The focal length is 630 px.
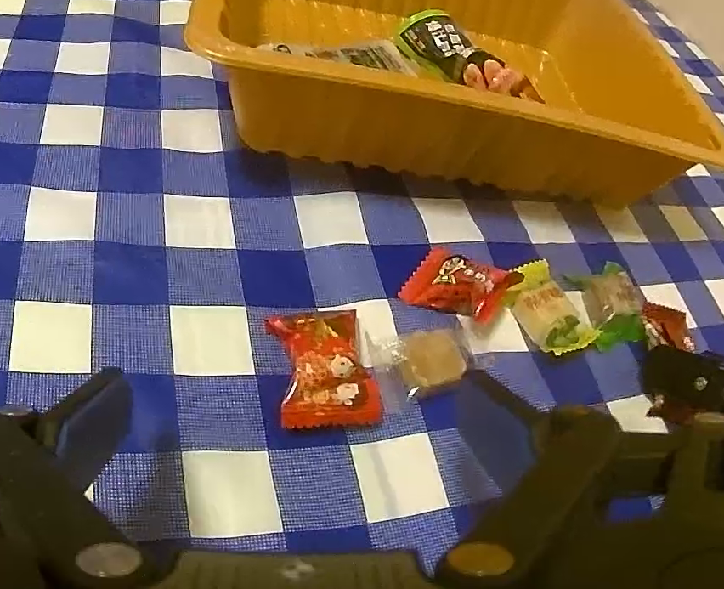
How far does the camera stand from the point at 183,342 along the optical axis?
0.683ft

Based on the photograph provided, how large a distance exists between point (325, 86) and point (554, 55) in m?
0.26

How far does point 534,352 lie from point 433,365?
0.174ft

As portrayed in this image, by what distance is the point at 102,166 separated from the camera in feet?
0.80

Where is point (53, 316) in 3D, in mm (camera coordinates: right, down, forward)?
(-104, 9, 197)

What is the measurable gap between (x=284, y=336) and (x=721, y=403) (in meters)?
0.15

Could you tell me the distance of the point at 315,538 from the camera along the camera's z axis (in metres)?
0.18

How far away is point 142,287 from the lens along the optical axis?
216 millimetres

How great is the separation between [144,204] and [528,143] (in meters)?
0.17

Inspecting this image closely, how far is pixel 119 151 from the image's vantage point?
0.25m

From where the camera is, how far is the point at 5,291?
0.20 m

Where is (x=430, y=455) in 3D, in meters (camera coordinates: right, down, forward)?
(0.024, 0.054, 0.209)

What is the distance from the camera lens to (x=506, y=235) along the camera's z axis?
28.7 cm

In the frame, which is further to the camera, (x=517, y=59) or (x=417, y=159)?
(x=517, y=59)

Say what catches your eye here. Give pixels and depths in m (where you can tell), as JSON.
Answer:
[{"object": "orange tray", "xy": [608, 61], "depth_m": 0.367}, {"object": "red candy", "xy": [324, 371], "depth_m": 0.200}, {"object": "pale flat packet", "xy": [353, 57]}, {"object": "green-and-black packet", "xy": [443, 48], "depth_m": 0.349}, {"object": "yellow-and-green candy", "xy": [549, 320], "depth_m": 0.246}, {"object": "red packet", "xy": [451, 286], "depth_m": 0.241}]

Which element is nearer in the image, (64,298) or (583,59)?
(64,298)

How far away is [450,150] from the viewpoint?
274 millimetres

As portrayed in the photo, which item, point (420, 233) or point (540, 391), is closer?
point (540, 391)
